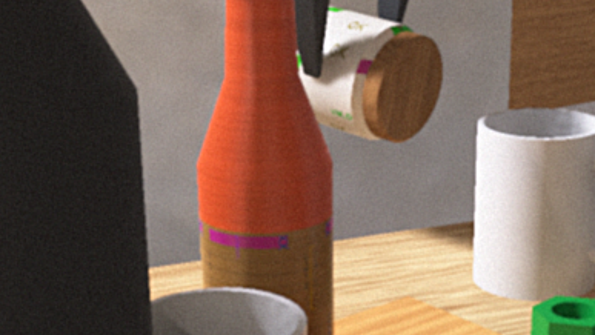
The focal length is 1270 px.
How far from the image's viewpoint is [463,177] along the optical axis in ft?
3.69

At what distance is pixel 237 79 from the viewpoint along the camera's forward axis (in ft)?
1.77

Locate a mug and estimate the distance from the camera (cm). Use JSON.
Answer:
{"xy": [548, 203], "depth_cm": 74.6}

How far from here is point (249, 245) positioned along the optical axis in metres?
0.54

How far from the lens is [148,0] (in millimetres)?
984

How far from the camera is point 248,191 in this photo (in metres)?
0.54

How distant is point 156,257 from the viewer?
3.418 ft

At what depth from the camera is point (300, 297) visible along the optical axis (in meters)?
0.55
